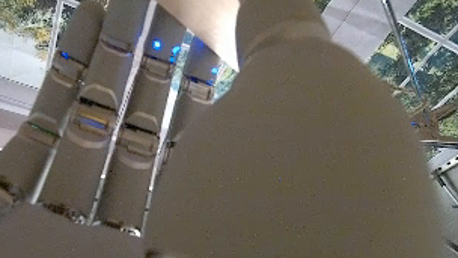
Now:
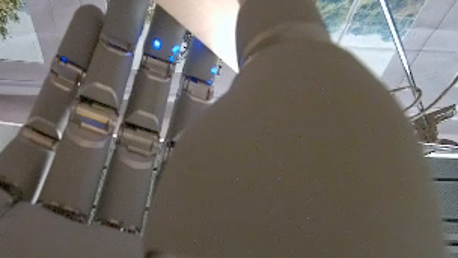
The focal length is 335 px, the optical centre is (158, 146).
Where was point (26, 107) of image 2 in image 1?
out of view
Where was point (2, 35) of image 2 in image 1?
out of view
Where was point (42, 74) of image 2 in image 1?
out of view
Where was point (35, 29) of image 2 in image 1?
out of view
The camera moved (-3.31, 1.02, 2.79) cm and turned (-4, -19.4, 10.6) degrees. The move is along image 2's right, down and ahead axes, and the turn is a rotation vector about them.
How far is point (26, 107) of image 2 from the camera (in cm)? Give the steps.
Match in image 1: out of view, so can't triangulate
Estimated depth ~ 86.5 cm
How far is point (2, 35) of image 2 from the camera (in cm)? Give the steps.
Match in image 1: out of view, so can't triangulate
Estimated depth ~ 69.6 cm
